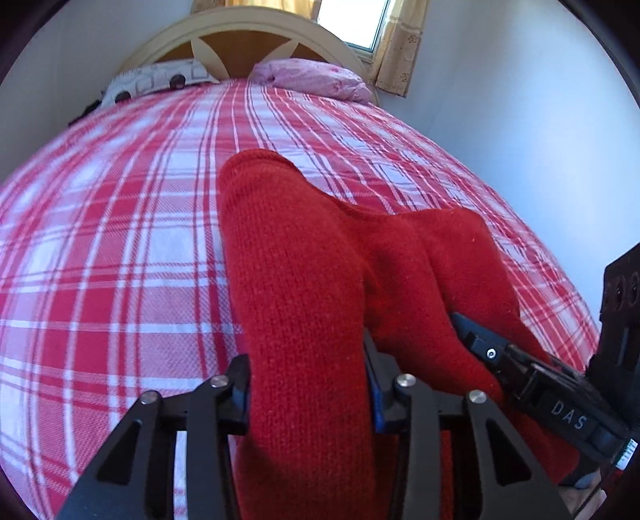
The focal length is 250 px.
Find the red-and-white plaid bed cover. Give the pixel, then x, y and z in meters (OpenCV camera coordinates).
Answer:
(119, 239), at (-0.168, -0.030, 0.164)

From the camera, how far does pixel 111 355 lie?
0.352 ft

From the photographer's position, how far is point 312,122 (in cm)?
48.9

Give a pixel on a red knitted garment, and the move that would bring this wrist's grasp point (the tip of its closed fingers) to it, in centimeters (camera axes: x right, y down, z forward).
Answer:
[303,288], offset (-0.3, -2.9, -3.7)

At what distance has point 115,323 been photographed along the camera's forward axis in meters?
0.12

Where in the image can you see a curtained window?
[360, 24]

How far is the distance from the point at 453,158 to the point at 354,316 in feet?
2.72

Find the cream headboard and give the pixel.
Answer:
(239, 36)

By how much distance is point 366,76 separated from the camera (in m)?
1.13

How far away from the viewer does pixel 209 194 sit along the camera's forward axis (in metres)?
0.23

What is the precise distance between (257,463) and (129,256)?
178 mm

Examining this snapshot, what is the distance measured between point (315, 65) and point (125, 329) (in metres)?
1.29

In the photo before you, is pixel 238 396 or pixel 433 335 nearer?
pixel 238 396

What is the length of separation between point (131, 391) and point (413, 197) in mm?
371

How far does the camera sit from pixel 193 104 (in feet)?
1.67

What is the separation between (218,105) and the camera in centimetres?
51.1

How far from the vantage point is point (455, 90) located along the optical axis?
1226mm

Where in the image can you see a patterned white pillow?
(156, 81)

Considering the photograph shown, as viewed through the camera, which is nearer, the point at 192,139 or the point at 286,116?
the point at 192,139

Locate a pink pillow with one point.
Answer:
(312, 78)

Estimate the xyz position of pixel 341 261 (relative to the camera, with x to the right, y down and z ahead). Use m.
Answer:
(0.013, -0.005, 0.106)

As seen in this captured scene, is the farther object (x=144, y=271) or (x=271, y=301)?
(x=144, y=271)

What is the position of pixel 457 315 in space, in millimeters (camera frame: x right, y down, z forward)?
(103, 30, 151)
